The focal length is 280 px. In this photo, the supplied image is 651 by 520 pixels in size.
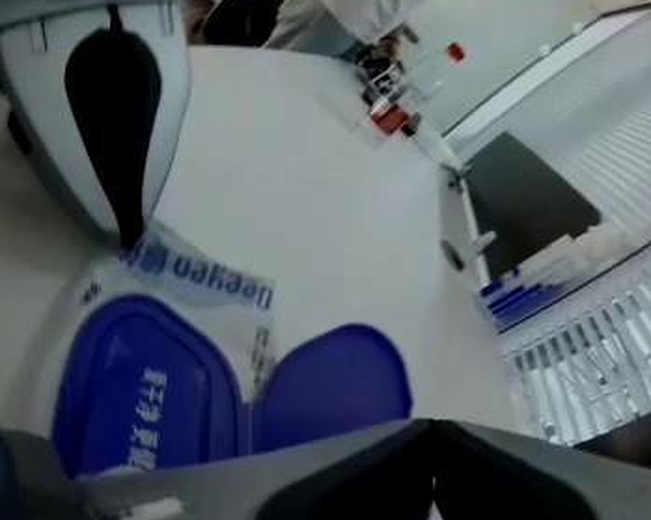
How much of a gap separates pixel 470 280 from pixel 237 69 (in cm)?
48.4

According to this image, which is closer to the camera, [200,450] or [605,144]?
[200,450]

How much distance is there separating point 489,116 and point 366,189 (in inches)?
68.52

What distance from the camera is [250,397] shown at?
13.4cm

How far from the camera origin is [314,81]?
20.45 inches

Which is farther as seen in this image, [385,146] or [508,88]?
[508,88]

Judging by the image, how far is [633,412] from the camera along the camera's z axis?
0.504ft

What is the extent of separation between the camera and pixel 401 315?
0.895 ft

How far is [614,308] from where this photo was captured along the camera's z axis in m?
0.243

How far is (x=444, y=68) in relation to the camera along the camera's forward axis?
382 millimetres

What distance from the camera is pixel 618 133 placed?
1.286ft

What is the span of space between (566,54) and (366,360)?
6.892 ft

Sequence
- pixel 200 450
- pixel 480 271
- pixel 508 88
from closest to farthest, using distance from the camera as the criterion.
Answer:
pixel 200 450 < pixel 480 271 < pixel 508 88

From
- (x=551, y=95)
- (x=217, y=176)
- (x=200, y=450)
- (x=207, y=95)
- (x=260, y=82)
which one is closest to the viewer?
(x=200, y=450)

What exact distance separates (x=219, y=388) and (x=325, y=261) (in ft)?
0.491

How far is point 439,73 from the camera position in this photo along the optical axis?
1.275 feet

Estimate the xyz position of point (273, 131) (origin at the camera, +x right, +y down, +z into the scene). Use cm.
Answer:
(-6.6, -14.7, 33.1)

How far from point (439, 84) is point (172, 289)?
0.470m

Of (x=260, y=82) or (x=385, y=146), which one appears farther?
(x=385, y=146)

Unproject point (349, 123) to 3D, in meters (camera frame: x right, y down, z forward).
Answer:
(0.032, -0.247, 0.497)

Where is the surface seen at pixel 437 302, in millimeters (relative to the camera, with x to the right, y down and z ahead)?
(137, 54, 330)

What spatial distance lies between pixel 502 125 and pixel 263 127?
3.835 feet

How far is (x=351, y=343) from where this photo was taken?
0.485 ft
